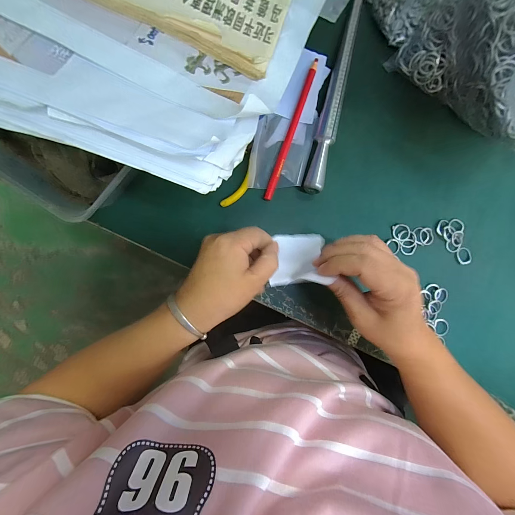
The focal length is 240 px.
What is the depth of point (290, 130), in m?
0.272
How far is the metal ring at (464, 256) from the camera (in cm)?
32.0
